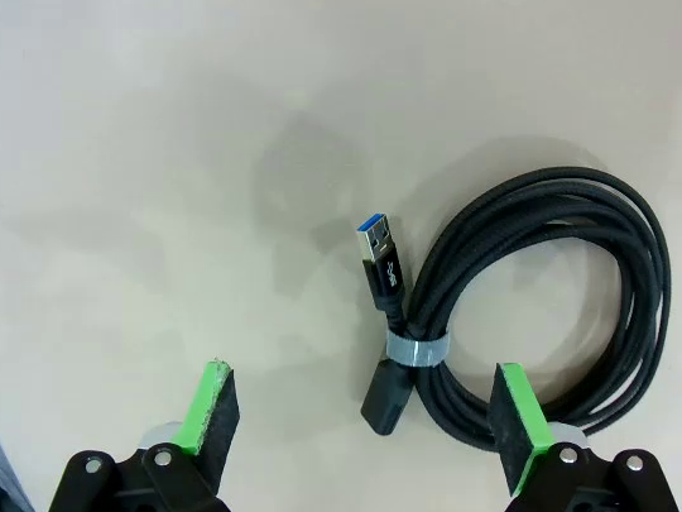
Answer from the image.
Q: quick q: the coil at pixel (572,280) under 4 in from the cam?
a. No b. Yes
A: a. No
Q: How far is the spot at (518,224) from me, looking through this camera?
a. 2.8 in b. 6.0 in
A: b. 6.0 in
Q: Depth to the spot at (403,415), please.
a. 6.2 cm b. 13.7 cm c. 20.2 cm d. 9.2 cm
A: c. 20.2 cm
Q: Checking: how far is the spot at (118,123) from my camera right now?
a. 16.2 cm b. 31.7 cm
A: a. 16.2 cm
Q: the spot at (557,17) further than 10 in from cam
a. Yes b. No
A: b. No
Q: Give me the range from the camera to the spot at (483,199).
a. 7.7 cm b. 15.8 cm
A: b. 15.8 cm
